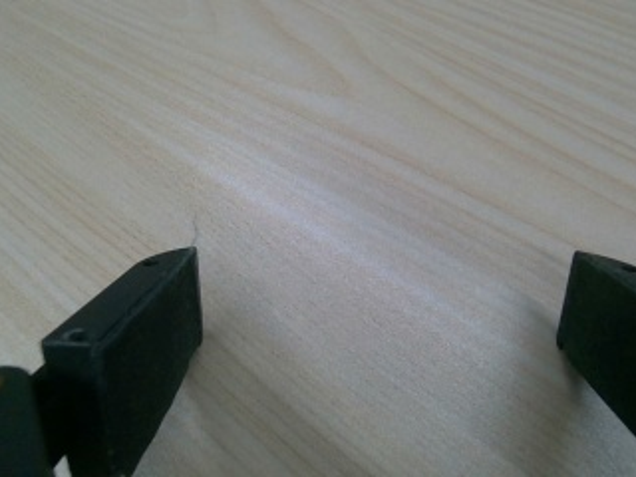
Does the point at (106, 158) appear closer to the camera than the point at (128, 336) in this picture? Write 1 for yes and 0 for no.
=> 0
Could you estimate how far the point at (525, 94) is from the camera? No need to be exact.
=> 136 millimeters
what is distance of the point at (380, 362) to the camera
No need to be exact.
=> 98 millimeters
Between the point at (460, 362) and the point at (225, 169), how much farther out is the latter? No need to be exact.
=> 28 millimeters
